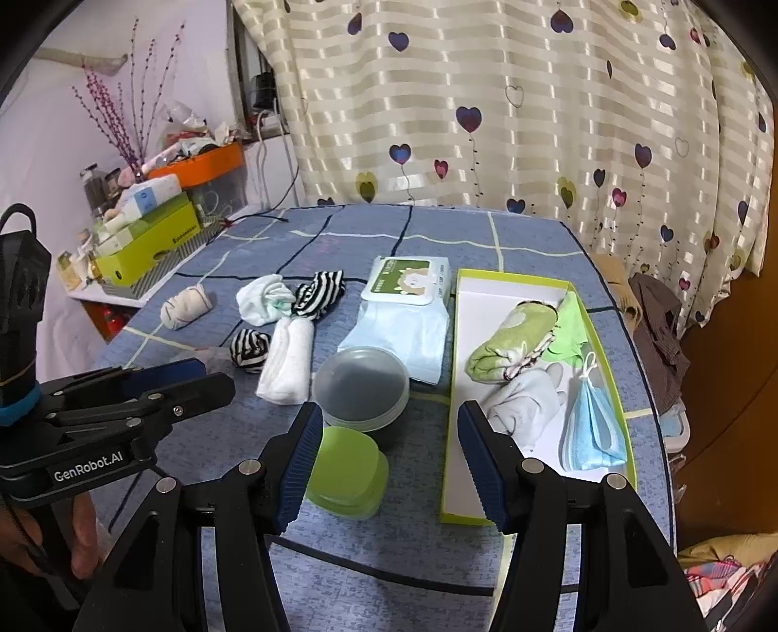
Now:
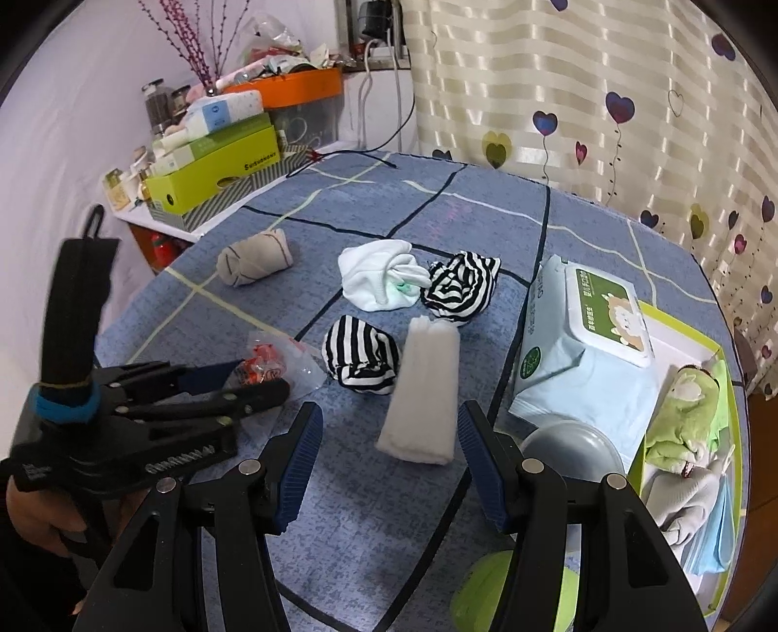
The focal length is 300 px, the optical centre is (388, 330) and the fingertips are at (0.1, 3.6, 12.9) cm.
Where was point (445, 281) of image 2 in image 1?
[305, 295]
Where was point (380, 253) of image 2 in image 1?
[259, 284]
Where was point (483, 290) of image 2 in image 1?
[322, 292]
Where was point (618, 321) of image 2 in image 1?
[404, 282]
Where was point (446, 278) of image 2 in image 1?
[307, 292]
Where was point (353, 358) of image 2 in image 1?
[242, 349]
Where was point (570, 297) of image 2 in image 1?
[371, 278]
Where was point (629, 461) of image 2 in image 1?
[434, 373]
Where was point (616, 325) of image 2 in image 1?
[401, 284]
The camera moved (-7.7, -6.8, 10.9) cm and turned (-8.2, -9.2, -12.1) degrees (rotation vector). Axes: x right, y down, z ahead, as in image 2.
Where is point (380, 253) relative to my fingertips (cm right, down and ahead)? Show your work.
Same point in image 1: (259, 284)
Lens distortion: too large to triangulate
Depth ≈ 24.2 cm
Right of the camera ≈ -0.6 cm
Down from the camera ≈ -6.4 cm
From the fingertips = (right, down, depth) - fingertips = (-0.6, -6.4, 24.2) - (0.1, 3.6, 12.9) = (-0.7, -10.0, 11.3) cm
Would the fingertips close on that exact spot? no
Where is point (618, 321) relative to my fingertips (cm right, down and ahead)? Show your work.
Same point in image 1: (404, 282)
Lens distortion: too large to triangulate
Depth ≈ 15.2 cm
Right of the camera ≈ 14.9 cm
Down from the camera ≈ -0.6 cm
From the fingertips = (right, down, depth) - fingertips = (14.9, -0.6, 15.2) - (0.1, 3.6, 12.9) = (14.8, -4.2, 2.3) cm
Would the fingertips close on that exact spot? no
